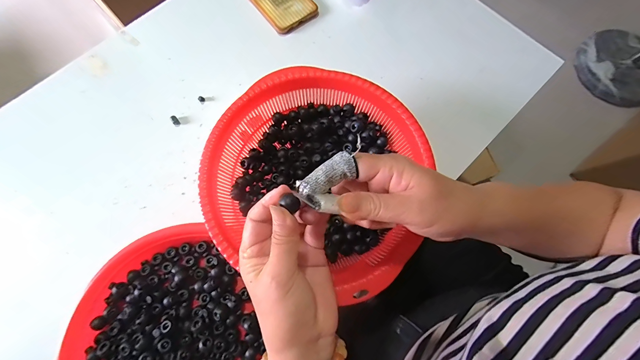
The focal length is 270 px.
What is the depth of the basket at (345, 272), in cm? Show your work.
Edge pixels: (199, 167), (436, 167)
Physical size ≈ 27.6 cm
Apparent size = 436 − 199 = 237 px
Depth = focal length × physical size / apparent size = 270 × 27.6 / 237 = 31.4 cm
